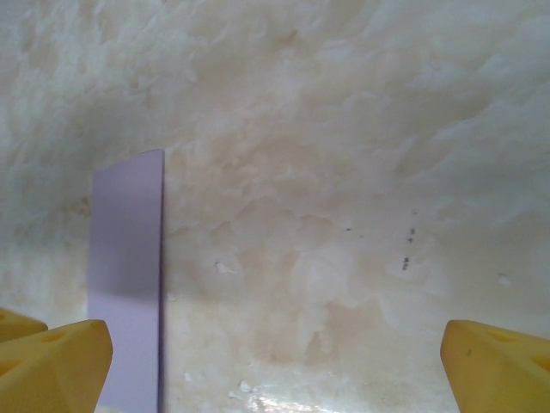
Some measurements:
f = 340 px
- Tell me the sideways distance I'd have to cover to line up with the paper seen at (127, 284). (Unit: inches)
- 4.6 in to the left.
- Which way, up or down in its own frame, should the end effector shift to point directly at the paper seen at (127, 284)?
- Down.
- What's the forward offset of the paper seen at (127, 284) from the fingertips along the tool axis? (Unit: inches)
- About 5.8 in.
